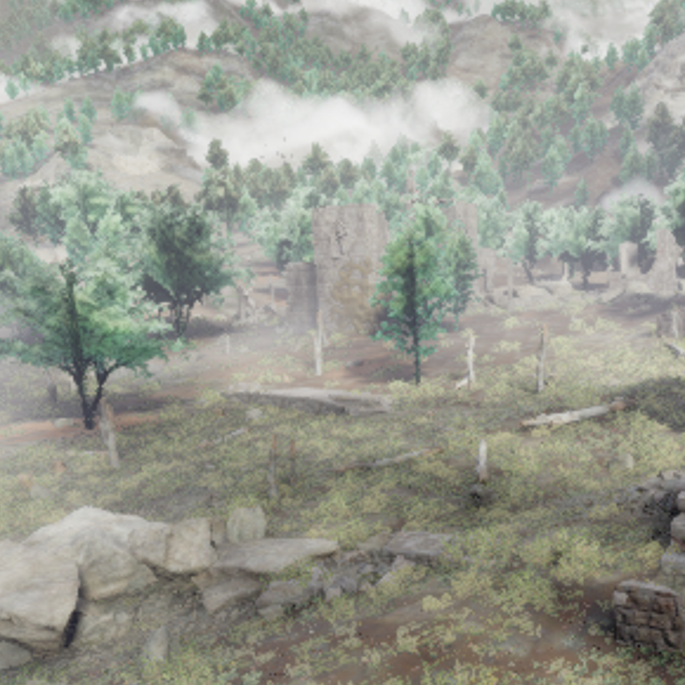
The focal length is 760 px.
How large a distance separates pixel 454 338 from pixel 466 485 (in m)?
36.3

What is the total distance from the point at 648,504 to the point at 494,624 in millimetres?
7376

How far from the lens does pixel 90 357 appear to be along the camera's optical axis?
161 ft

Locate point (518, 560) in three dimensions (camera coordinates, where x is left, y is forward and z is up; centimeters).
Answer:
(-423, 1733, -527)

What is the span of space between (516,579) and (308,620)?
15.4ft

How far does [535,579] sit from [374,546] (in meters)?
6.81

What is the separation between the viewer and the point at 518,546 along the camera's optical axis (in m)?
17.6

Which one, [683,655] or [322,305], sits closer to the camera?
[683,655]

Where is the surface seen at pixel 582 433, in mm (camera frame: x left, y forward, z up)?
(-9710, 29443, -3631)

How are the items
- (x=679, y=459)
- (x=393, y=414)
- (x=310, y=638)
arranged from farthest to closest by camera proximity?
(x=393, y=414) > (x=679, y=459) > (x=310, y=638)

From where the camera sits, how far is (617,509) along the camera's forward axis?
1899 cm

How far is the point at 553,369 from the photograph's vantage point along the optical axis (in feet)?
149

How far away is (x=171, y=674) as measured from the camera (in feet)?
46.9

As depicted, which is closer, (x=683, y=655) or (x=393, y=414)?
(x=683, y=655)

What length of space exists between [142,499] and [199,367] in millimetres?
36208

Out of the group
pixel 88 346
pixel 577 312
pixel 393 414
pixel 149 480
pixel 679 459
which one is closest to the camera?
pixel 679 459

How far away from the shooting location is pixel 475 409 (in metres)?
39.8

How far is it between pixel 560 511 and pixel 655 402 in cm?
1279

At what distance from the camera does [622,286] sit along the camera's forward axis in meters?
78.5

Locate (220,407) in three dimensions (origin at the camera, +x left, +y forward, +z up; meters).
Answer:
(7.61, 51.80, -4.60)

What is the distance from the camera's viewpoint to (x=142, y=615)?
1963 centimetres

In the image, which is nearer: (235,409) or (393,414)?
(393,414)

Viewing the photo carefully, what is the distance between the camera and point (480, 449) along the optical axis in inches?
1119
